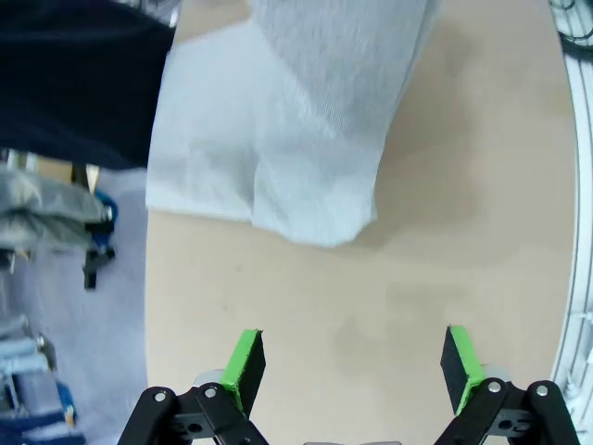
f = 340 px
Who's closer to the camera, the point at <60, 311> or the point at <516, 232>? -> point at <516, 232>
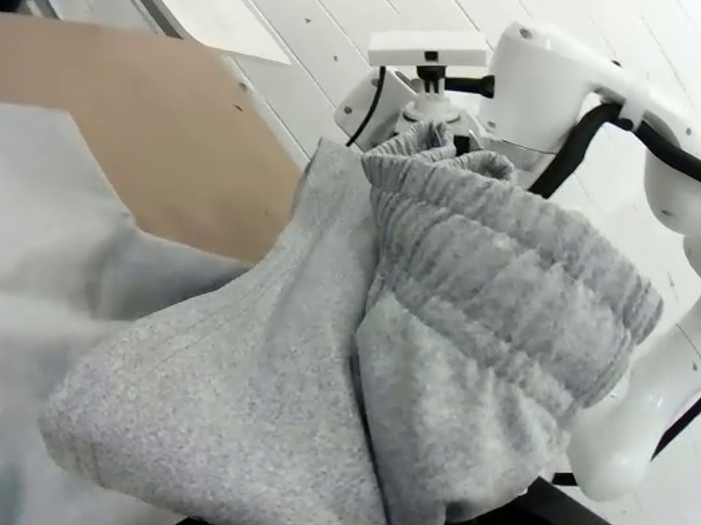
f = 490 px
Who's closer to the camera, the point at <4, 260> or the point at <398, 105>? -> point at <4, 260>
